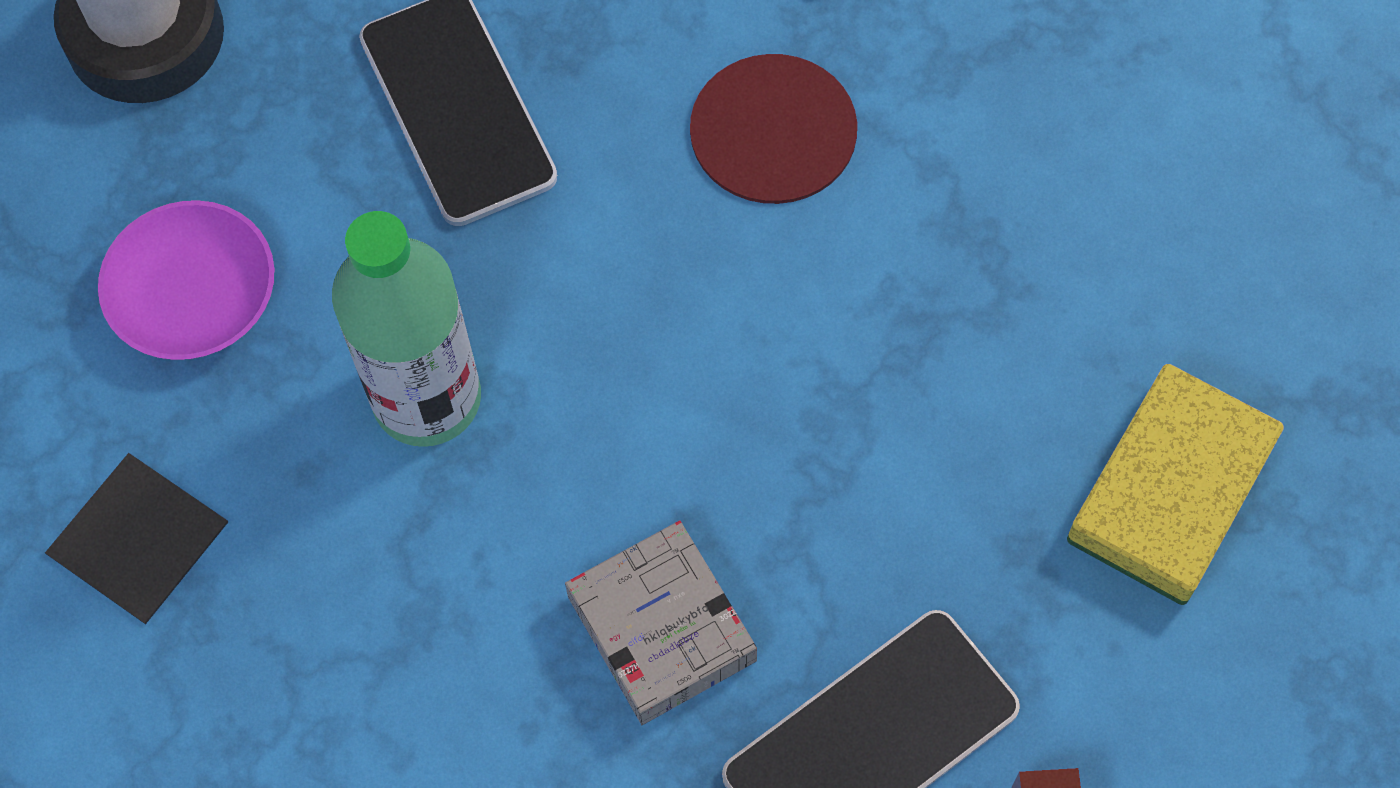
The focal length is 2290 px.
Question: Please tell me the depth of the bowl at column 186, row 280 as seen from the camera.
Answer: ~1.31 m.

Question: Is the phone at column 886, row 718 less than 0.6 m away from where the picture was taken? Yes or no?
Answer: No.

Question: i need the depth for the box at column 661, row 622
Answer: ~1.20 m.

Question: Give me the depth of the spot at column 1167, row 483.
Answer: ~1.23 m.

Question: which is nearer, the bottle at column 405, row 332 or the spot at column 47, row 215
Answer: The bottle at column 405, row 332.

